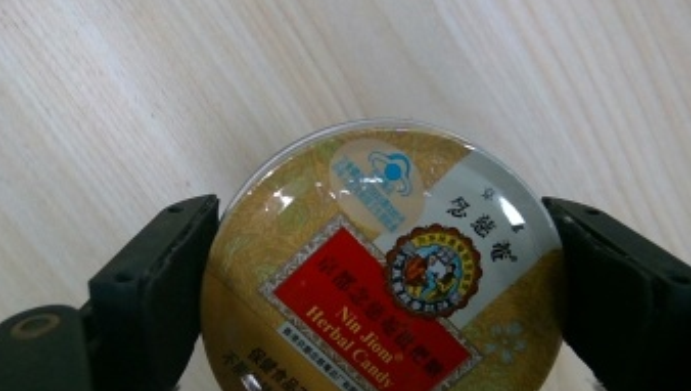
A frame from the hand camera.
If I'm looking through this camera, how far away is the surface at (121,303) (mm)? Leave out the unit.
60
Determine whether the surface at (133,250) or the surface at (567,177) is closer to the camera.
surface at (133,250)
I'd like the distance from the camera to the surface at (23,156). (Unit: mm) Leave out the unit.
143
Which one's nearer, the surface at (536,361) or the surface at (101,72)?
surface at (536,361)
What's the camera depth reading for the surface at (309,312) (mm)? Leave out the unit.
72
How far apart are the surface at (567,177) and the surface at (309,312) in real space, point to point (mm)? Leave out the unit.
138
